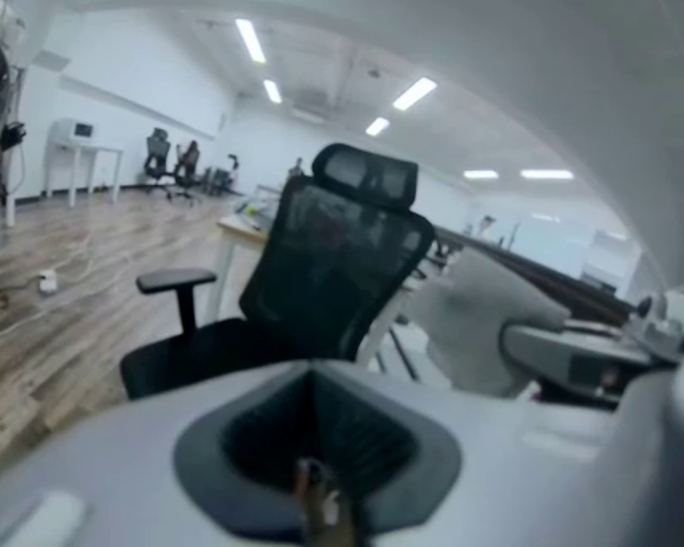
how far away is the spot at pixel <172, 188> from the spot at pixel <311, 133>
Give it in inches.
About 153 inches.

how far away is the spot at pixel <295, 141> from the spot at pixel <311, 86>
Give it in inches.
About 61 inches.

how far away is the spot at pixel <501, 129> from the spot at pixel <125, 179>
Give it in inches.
About 268 inches.

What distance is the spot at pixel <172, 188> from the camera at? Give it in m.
About 3.88 metres.

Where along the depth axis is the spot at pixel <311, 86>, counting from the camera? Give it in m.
About 4.54 metres.

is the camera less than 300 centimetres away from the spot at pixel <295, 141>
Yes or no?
No.

